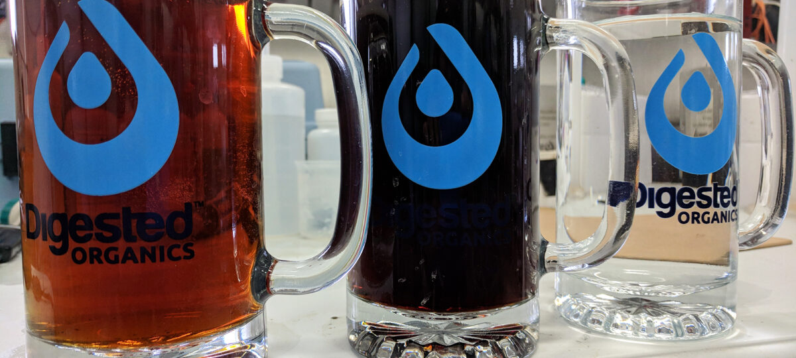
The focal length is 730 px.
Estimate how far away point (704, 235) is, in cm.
34.3
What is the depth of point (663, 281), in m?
0.342
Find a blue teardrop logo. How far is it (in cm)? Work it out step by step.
Pixel: (437, 105)
Opposite edges: (440, 187), (450, 25)
Size in pixels = √((450 − 440)² + (187 − 25)²) = 162 px
Real size ≈ 6.4 cm
Distance = focal length × real size / size in pixels = 730 × 6.4 / 162 = 28.8 cm
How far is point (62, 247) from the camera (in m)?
0.260
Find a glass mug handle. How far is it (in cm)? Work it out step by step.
Pixel: (618, 146)
Opposite edges: (599, 262), (601, 31)
Size in pixels = √((601 − 599)² + (262 − 31)²) = 231 px
Real size ≈ 10.0 cm
Distance = focal length × real size / size in pixels = 730 × 10.0 / 231 = 31.6 cm
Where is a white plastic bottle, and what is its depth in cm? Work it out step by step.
Pixel: (281, 148)
Opposite edges: (278, 56), (282, 235)
Size in pixels = √((282 − 278)² + (235 − 56)²) = 179 px
Real size ≈ 15.0 cm
Distance = focal length × real size / size in pixels = 730 × 15.0 / 179 = 61.2 cm
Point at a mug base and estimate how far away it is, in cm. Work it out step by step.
Pixel: (645, 317)
Opposite edges: (558, 310), (732, 323)
Size in pixels = √((732 − 558)² + (323 − 310)²) = 174 px
Real size ≈ 8.0 cm
Distance = focal length × real size / size in pixels = 730 × 8.0 / 174 = 33.6 cm
